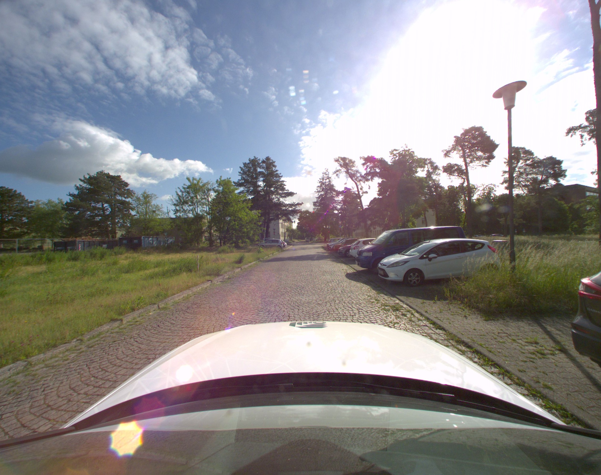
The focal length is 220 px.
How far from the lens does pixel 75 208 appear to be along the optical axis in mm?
47715

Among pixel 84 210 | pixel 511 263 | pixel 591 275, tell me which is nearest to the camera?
pixel 591 275

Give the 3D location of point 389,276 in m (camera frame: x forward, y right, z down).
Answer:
(7.54, 2.83, 1.32)

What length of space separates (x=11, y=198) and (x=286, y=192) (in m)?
73.1

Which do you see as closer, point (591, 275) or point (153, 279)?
point (591, 275)

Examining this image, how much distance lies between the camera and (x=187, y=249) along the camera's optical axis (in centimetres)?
2853

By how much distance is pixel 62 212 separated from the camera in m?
56.8

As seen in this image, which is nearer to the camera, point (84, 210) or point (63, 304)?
point (63, 304)

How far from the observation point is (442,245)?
8315 mm

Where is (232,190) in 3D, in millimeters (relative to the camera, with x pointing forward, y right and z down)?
(30810, -9865, -6123)

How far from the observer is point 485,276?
571 cm

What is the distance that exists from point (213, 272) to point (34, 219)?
79.9m

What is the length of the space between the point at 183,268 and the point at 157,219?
56467mm

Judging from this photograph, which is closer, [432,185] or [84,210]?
[84,210]

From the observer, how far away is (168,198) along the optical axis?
102ft

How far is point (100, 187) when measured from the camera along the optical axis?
172ft

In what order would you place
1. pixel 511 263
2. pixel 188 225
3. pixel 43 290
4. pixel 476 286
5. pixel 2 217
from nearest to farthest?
pixel 511 263, pixel 476 286, pixel 43 290, pixel 188 225, pixel 2 217

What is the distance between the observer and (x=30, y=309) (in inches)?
203

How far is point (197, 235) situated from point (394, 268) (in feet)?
101

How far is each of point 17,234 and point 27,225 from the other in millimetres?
4331

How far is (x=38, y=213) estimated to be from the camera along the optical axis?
5863cm

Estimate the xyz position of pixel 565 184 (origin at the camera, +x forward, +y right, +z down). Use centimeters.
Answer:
(4435, 5139, -1013)

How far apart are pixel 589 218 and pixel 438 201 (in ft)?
173
